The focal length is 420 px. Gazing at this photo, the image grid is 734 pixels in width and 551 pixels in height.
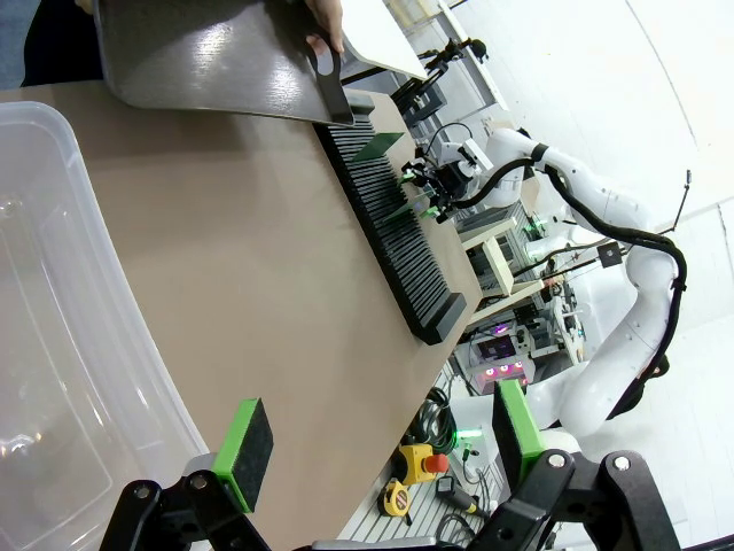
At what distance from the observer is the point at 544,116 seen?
2.64 metres

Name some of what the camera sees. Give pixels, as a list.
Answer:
- clear tub [46,344]

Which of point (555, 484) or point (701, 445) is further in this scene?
point (701, 445)

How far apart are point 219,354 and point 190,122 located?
0.29 meters

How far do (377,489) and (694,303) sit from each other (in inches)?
124.08

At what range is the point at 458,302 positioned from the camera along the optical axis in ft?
2.88

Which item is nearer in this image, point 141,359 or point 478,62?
point 141,359

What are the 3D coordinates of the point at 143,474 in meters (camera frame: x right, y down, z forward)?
(-0.188, 0.163, 0.290)

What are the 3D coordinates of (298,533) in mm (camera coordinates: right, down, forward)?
(-75, 276, 395)

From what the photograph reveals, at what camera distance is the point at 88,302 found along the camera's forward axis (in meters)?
0.28

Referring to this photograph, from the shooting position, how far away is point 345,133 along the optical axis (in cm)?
73.1

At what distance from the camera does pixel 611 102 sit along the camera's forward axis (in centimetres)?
240.0

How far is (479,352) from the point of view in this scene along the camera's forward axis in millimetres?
2571

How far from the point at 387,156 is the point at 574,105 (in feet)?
7.95

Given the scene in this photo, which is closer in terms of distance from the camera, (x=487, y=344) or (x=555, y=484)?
(x=555, y=484)

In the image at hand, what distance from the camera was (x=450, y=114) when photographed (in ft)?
9.00

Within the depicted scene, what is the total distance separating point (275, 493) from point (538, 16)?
321.7cm

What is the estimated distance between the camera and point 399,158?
0.94m
